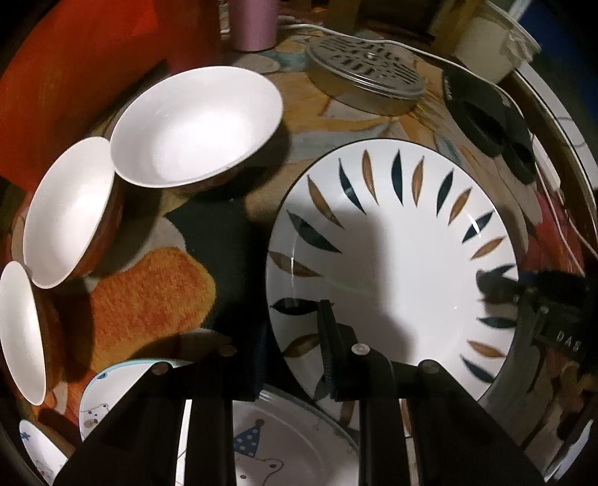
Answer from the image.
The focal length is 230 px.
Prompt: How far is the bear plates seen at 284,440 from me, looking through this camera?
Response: 10.3 centimetres

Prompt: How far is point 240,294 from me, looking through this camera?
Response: 13.5 centimetres

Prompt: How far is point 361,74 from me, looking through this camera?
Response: 15.9 centimetres

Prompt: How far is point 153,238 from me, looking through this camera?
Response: 13.6 centimetres

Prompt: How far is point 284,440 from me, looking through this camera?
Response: 10.3 centimetres

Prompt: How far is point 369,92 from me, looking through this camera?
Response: 16.7 centimetres

